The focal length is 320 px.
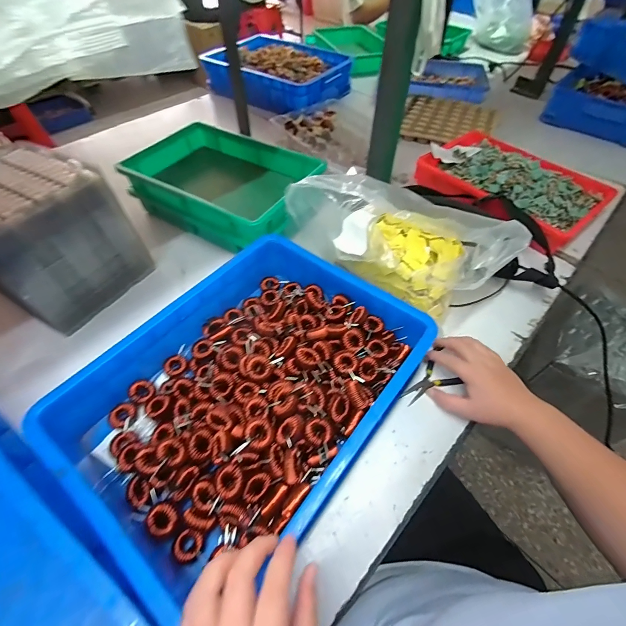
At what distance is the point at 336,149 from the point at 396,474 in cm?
78.2

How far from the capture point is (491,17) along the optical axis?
2.027 meters

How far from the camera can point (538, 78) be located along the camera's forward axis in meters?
1.351

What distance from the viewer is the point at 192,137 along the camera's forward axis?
2.660 ft

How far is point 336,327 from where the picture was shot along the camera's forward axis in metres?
0.474

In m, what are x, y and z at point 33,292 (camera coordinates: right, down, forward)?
(-0.413, -0.029, 0.478)

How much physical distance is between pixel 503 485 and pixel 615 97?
1.357 metres

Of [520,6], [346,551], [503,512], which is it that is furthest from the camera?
[520,6]

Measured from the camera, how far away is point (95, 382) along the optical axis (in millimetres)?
425

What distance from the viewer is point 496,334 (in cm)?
55.6

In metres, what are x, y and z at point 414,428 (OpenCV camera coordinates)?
(0.146, 0.167, 0.462)

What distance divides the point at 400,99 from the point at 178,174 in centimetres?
55.4

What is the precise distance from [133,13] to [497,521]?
1.459 metres

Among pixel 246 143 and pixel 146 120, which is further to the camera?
pixel 146 120

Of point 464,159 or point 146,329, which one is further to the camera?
point 464,159

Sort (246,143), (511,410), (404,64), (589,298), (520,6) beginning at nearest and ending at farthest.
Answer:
(511,410), (404,64), (246,143), (589,298), (520,6)

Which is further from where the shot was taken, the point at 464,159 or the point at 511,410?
the point at 464,159

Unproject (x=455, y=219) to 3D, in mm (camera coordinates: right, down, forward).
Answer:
(241, -158, 547)

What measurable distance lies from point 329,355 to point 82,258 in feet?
1.400

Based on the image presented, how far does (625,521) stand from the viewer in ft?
1.131

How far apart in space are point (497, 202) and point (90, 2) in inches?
27.74

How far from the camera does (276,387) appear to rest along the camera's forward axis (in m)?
0.415

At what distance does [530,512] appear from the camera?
1.084 meters
